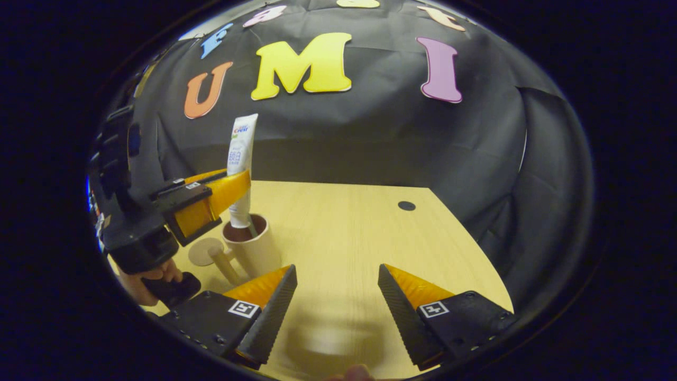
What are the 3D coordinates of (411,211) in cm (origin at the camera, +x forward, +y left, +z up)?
(43.8, -19.9, -5.3)

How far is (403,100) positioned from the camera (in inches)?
16.02

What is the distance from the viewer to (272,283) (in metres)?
0.106

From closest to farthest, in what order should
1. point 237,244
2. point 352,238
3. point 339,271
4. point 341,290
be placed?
point 237,244 < point 341,290 < point 339,271 < point 352,238

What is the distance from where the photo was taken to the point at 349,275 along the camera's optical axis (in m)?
0.255

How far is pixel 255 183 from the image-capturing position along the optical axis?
1.942ft

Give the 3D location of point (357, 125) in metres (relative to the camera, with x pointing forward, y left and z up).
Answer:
(0.470, -0.054, 0.238)

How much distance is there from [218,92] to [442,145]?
86.2 cm

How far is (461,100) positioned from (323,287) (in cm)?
68.1

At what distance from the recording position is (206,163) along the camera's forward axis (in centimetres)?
56.2

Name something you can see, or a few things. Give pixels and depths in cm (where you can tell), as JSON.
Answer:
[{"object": "toothbrush", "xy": [252, 227]}, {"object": "round coaster", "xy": [203, 251], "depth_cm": 25.7}, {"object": "cup", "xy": [256, 248], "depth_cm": 21.1}, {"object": "wooden table", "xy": [349, 233], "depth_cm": 36.1}, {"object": "toothpaste tube", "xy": [240, 153], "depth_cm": 16.9}]

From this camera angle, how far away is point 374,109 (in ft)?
1.435

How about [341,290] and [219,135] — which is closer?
[341,290]

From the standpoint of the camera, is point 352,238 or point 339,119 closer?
point 352,238

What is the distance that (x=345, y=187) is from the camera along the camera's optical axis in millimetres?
573

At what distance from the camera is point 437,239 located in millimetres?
329

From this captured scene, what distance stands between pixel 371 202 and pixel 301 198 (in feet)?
0.673

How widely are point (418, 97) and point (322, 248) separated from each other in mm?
530
